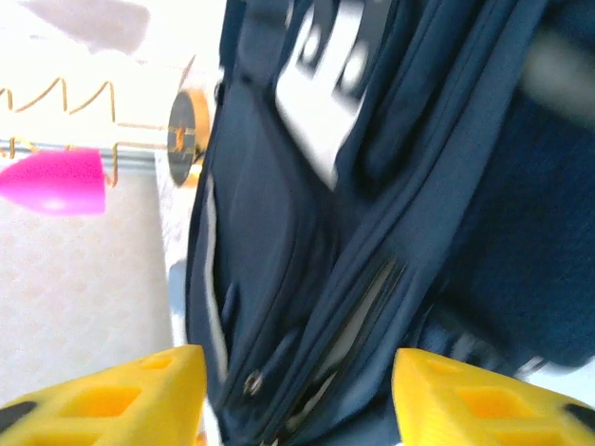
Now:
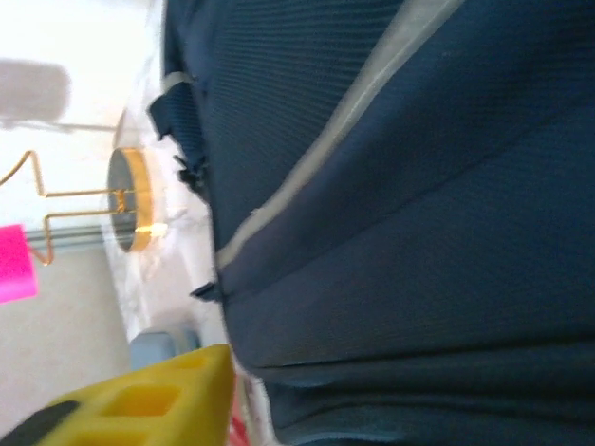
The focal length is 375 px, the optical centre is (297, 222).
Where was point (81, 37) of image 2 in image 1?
out of view
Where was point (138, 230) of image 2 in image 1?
[192, 167]
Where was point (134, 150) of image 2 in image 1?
[199, 93]
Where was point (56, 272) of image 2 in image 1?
[111, 190]
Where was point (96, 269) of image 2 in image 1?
[145, 193]
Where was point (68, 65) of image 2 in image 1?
[152, 5]
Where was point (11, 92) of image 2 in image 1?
[99, 23]
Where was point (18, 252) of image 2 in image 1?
[93, 174]
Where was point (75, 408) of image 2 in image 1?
on the gripper
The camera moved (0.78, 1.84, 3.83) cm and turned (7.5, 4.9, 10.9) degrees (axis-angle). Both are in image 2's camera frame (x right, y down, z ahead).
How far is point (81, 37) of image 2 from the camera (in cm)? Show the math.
In image 1: out of view, so can't triangulate
Depth by eye ~ 44.2 cm
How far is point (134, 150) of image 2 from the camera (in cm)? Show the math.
In image 1: (199, 93)
Lens distortion: small
Corrected for the turn = (199, 93) rotated by (-7.5, -4.9, -10.9) degrees = (150, 166)
Shift in x = 150 - 134 = 16 px
Pixels from centre = 150 - 297 = -147 px
Depth = (focal length * move right - pixels from centre * move ahead) / shift = (375 * 0.78 - (-147) * 3.83) / 16 = (292.5 - (-563.01)) / 16 = 855.51 / 16 = 53.5 cm
